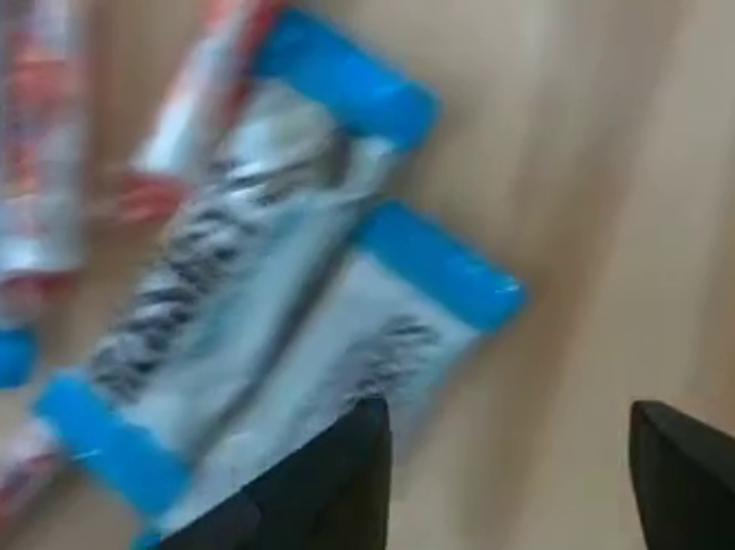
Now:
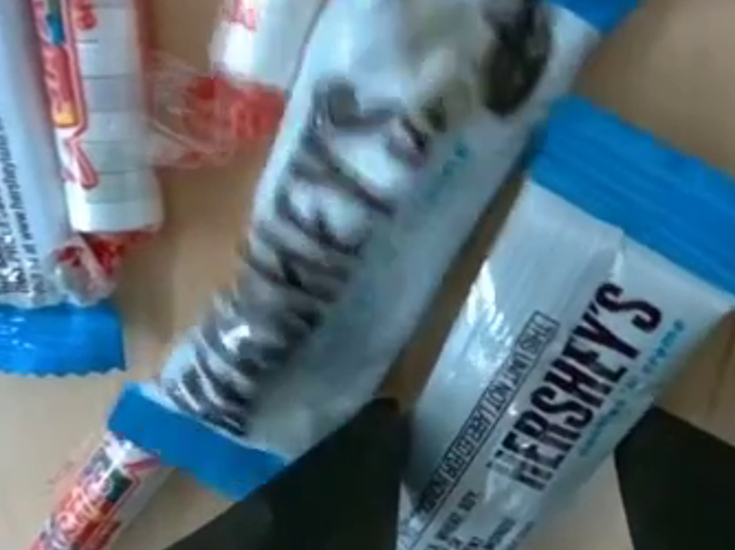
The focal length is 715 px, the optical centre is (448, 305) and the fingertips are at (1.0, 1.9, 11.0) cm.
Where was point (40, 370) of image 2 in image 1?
out of view
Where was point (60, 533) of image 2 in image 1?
out of view
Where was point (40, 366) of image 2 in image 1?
out of view
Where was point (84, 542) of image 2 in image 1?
out of view
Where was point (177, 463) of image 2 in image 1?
[73, 450]
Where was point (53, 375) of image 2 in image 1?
out of view
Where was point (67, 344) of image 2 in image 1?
out of view
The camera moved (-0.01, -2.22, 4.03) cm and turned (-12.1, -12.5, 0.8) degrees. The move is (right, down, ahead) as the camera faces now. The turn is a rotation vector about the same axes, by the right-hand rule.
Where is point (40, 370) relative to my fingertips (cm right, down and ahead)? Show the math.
Match in image 1: out of view, so can't triangulate
Depth ~ 9.8 cm
Right of the camera = (x - centre x) * depth / focal length = (40 - 448) * 9.8 / 715 = -5.6 cm
Down from the camera = (y - centre y) * depth / focal length = (370 - 305) * 9.8 / 715 = 0.9 cm
Offset = (right, down, depth) - fingertips = (-5.6, 0.9, 9.8) - (1.0, 1.9, 11.0) = (-6.6, -1.0, -1.2) cm
If I closed now, would that point be between the fingertips? no
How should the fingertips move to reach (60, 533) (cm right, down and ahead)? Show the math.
Match in image 1: out of view, so can't triangulate
Depth ~ 10.9 cm
Right of the camera = (x - centre x) * depth / focal length = (60 - 448) * 10.9 / 715 = -5.9 cm
Down from the camera = (y - centre y) * depth / focal length = (533 - 305) * 10.9 / 715 = 3.5 cm
Offset = (right, down, depth) - fingertips = (-5.9, 3.5, 10.9) - (1.0, 1.9, 11.0) = (-6.9, 1.6, -0.1) cm
If I closed now, would that point be between the fingertips? no
